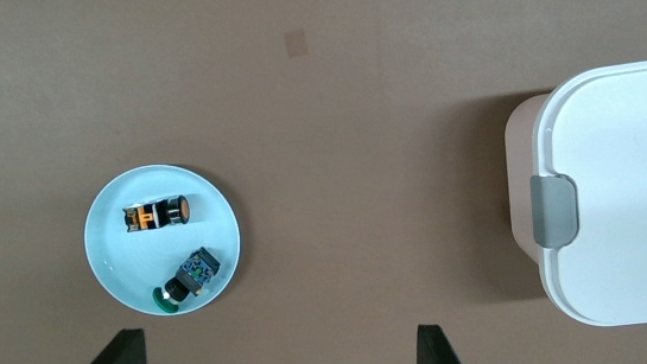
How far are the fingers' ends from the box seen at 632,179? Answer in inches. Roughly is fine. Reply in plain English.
The straight-line distance between the gripper tips and the box seen at 632,179 is 15 in.
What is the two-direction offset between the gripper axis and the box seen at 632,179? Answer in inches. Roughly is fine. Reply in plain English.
The sideways and vertical offset from the gripper's axis to the box seen at 632,179 is 11 in right and 1 in up.
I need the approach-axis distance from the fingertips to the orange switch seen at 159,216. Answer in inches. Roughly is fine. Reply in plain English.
Moving straight along its axis, the tool tip reaches the level of the orange switch seen at 159,216 after 14 in.
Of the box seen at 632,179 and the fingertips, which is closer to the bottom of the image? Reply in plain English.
The fingertips are closer to the bottom edge than the box seen at 632,179.
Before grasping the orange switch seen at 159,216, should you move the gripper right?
No
